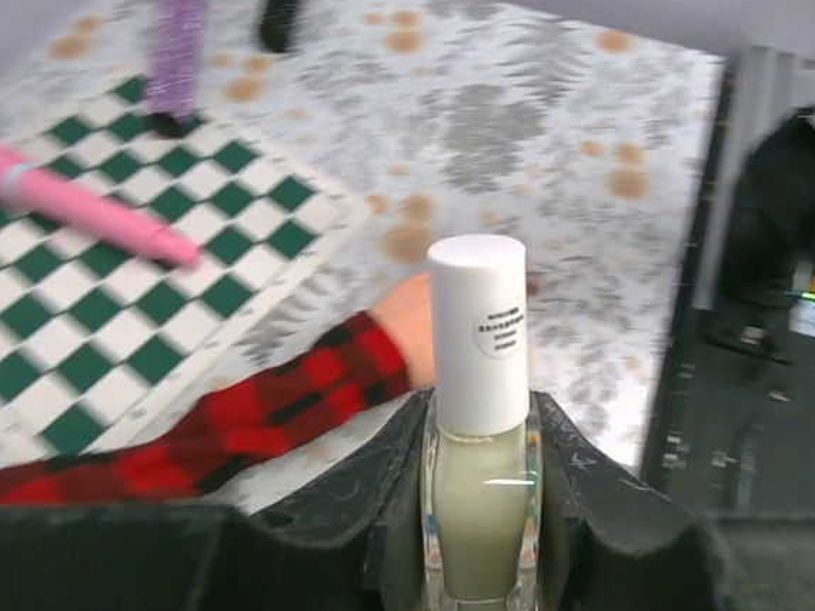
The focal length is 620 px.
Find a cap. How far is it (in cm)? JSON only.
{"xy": [478, 263], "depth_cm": 9.2}
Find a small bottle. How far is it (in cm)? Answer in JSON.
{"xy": [483, 421], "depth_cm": 10.2}
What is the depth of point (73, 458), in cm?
39.1
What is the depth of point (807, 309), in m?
0.53
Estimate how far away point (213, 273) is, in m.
0.52
